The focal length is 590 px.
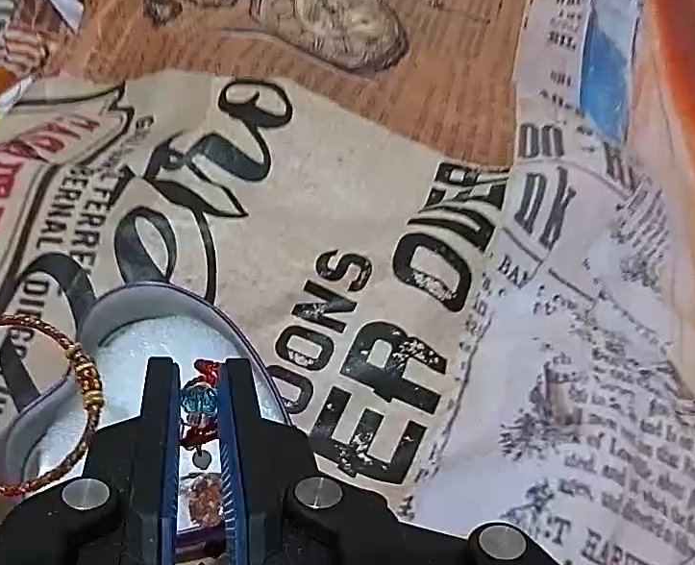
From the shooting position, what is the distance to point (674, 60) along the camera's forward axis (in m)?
0.472

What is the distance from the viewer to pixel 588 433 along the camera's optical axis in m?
0.216

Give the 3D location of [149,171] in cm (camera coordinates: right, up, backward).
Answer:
(-10.5, 6.0, -30.3)

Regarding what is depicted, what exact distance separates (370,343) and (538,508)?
9.4 cm

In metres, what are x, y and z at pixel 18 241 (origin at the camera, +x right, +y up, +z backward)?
(-0.153, 0.018, -0.248)

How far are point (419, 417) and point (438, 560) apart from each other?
15.9 centimetres

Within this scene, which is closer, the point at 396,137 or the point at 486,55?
the point at 396,137

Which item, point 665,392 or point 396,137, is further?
point 396,137

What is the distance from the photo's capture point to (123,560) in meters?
0.066

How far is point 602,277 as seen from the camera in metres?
0.308

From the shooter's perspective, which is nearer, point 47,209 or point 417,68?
point 47,209

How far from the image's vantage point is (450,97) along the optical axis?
40.3cm

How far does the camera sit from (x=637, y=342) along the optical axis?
0.926 ft

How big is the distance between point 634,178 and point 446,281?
186mm

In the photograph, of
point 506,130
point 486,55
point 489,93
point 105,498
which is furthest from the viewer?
point 486,55

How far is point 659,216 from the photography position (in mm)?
342

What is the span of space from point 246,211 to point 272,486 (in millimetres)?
212

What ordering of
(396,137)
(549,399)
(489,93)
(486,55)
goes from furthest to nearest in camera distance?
(486,55)
(489,93)
(396,137)
(549,399)

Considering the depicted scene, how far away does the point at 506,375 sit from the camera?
0.250 metres

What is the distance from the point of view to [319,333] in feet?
0.795

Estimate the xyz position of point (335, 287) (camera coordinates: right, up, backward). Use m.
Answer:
(-0.005, -0.002, -0.250)

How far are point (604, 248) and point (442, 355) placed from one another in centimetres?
13.3

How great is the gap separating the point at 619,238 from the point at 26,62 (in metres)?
0.790
